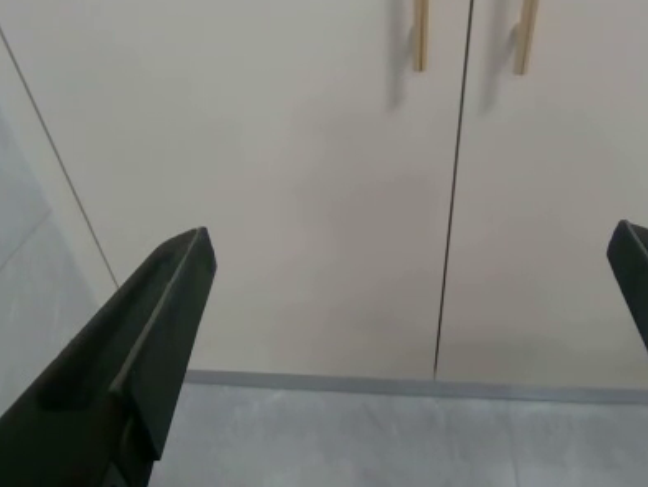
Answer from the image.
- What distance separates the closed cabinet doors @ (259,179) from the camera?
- 52.5 cm
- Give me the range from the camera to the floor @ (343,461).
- 74.9 cm
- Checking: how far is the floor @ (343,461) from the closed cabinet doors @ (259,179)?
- 44.4 cm
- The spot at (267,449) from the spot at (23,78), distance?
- 55.7 cm
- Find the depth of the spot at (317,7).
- 41.3 cm
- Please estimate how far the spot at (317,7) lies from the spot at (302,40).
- 2.9 cm
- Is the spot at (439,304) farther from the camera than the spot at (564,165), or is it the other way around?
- the spot at (439,304)
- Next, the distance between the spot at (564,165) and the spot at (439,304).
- 21.5 cm
